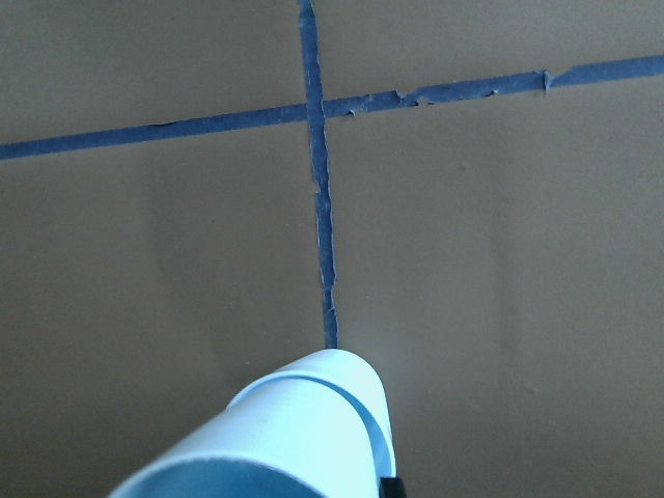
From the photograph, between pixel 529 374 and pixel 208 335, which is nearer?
pixel 529 374

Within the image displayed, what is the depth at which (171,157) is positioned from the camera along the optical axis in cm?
29.8

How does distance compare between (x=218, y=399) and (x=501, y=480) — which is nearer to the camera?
(x=501, y=480)

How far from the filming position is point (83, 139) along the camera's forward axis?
308 mm

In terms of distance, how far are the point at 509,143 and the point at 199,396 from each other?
0.237 m

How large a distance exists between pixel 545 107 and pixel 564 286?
97 millimetres

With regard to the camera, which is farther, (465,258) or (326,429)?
(465,258)

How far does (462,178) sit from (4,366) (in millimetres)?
326

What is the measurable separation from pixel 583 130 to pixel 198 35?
0.227 meters

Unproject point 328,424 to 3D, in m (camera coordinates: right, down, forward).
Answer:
(-0.002, 0.056, 0.151)

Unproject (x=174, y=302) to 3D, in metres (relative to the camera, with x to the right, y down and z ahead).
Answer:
(-0.100, 0.035, 0.301)

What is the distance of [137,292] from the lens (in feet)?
1.004

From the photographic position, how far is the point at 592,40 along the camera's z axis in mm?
250

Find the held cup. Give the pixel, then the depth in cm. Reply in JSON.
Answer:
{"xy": [311, 432], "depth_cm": 14.0}

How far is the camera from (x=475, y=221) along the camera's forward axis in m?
0.265

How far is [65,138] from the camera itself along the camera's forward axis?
311mm

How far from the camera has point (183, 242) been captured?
0.299m

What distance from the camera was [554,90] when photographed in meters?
0.255
